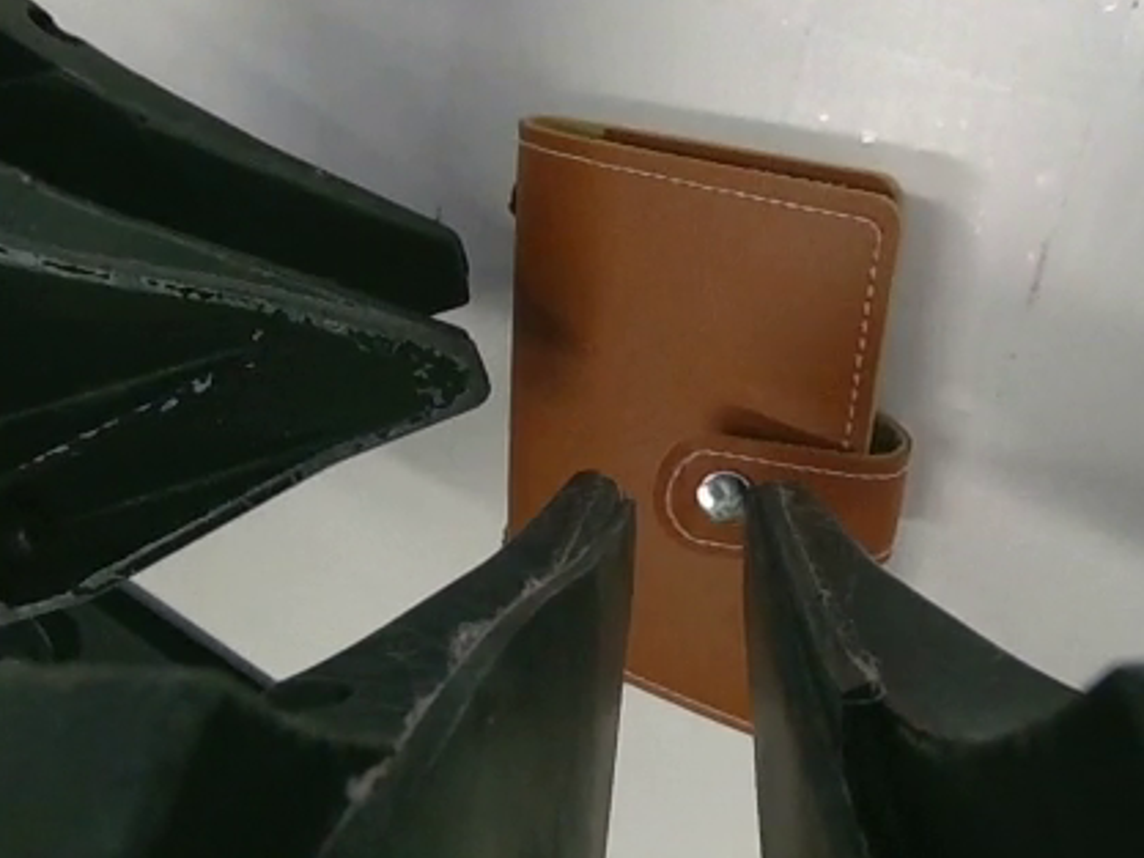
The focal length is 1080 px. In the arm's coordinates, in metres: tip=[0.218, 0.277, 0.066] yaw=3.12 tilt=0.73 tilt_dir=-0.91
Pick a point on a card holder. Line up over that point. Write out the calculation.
Card holder: pixel (700, 283)
Going straight down, the gripper lands at: (811, 402)
Offset right in the picture ~ -0.020 m
Offset up in the picture ~ 0.019 m
Picture right, in the arm's axes = (cos(yaw), sin(yaw)) = (cos(3.12), sin(3.12)) = (-1.000, 0.022)
Picture up, in the arm's axes = (-sin(yaw), cos(yaw)) = (-0.022, -1.000)
Move = offset right * picture right + offset up * picture up = -0.020 * (-1.000, 0.022) + 0.019 * (-0.022, -1.000) = (0.020, -0.019) m
New position = tip + move = (0.218, 0.277) + (0.020, -0.019) = (0.238, 0.258) m
Distance to move = sqrt(0.020**2 + (-0.019)**2) = 0.028 m
Lined up to begin with (within 0.02 m)? 0.028 >= 0.02, so no
